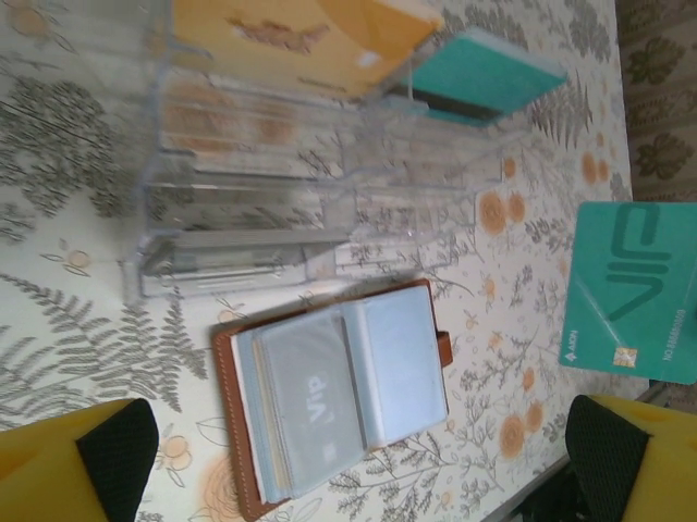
camera to the teal VIP card at <632, 294> distance pls
(Unit: cm) Round it.
=> 17 centimeters.
Distance from the orange card at <294, 38> to the grey card marked Vip at <310, 397>? (Unit: cm) Round it.
=> 18 centimeters.
